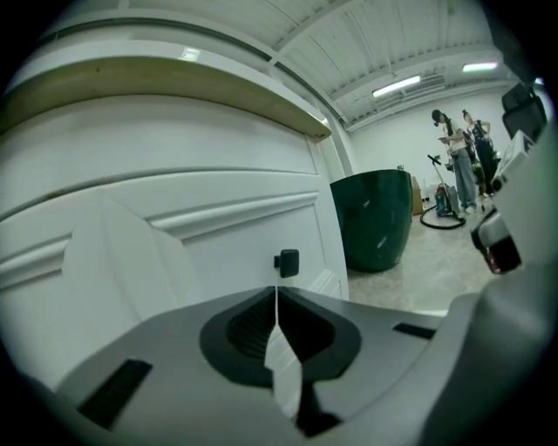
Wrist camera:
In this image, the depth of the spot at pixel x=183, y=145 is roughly 3.4 in.
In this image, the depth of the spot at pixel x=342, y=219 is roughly 30.4 in.
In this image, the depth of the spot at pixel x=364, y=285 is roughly 29.9 in.
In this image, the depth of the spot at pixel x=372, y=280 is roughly 30.1 in.
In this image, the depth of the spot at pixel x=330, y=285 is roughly 8.5 in.
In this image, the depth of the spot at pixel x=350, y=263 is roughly 36.4 in.
